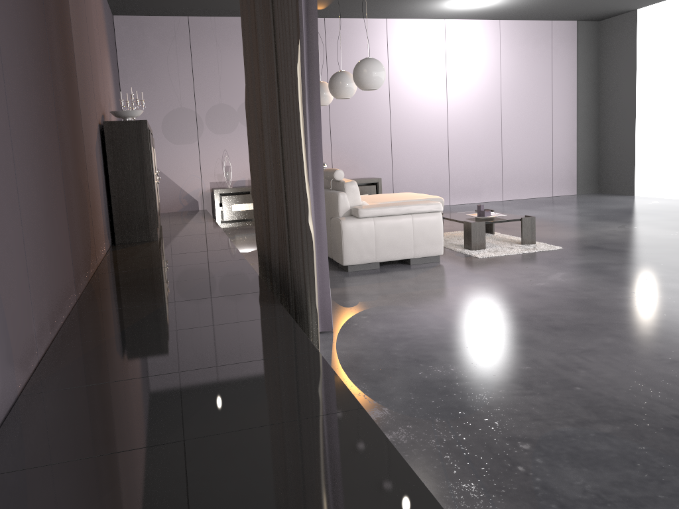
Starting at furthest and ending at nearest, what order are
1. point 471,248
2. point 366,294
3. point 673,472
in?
point 471,248 > point 366,294 > point 673,472

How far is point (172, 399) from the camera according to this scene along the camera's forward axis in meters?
1.81

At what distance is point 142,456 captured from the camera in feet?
4.81

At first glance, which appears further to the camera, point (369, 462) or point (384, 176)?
point (384, 176)

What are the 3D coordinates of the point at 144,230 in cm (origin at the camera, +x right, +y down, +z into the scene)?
(-174, 4, 526)

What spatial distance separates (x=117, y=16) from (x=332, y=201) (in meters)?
4.98

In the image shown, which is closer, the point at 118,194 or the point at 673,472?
the point at 673,472

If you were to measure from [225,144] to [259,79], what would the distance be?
198 inches

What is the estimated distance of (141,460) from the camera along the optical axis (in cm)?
145

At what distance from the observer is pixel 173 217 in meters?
7.22

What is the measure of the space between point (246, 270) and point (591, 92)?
8738mm

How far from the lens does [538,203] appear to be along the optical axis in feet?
31.1

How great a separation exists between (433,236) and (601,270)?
135cm

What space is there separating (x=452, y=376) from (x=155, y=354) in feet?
4.21

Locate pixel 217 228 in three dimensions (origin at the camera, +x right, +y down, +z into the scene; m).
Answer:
(-1.22, 0.04, 5.89)

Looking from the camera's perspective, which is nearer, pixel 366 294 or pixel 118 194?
pixel 366 294

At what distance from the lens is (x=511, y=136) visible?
998 centimetres

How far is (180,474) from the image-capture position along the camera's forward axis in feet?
4.52

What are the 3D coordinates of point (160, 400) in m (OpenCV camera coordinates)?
(-0.55, 0.54, 1.80)

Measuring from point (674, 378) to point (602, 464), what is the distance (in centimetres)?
86

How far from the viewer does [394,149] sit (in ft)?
30.9

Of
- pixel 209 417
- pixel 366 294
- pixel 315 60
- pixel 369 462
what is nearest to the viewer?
pixel 369 462

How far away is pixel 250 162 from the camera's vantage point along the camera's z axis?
4493mm
